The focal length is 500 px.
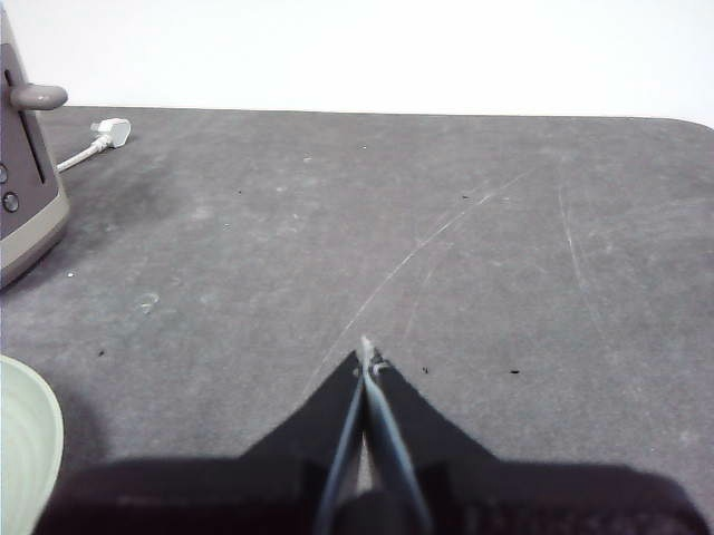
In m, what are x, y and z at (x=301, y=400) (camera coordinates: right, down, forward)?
(-0.036, 0.076, 0.282)

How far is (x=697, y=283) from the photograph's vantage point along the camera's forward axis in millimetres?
384

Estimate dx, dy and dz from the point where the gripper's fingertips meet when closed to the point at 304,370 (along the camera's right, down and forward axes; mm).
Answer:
(-37, 37, 168)

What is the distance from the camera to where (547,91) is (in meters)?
0.724

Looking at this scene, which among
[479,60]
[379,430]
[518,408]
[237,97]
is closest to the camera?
[379,430]

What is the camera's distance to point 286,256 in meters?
0.409

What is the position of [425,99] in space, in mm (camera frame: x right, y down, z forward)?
(88, -247, 745)

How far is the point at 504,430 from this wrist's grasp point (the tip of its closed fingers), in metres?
0.164

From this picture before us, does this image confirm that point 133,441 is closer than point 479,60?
Yes

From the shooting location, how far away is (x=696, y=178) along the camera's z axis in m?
0.552

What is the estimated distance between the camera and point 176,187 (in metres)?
0.518

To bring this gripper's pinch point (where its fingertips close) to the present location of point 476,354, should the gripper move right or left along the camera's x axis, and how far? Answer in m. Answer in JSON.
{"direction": "right", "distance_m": 0.070}

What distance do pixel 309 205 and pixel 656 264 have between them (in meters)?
0.305

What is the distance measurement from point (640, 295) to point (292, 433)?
1.165 feet

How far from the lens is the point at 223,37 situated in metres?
0.718

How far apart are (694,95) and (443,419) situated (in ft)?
2.653

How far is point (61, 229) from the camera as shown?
404 millimetres

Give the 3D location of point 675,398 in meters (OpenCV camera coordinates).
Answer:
(0.176, 0.076, 0.288)

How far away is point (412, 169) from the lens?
568 mm

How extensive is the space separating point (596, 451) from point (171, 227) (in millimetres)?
368

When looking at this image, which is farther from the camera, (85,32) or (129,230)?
(85,32)

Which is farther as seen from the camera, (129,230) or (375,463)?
(129,230)

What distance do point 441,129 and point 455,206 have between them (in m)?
0.236

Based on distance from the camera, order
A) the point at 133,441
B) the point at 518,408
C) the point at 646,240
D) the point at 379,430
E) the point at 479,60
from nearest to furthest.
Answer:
the point at 379,430 < the point at 133,441 < the point at 518,408 < the point at 646,240 < the point at 479,60

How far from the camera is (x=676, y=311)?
0.355 m

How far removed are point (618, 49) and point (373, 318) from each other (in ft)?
1.913

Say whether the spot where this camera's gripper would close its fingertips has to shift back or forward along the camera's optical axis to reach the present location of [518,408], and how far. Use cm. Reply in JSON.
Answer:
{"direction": "forward", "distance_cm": 14.6}
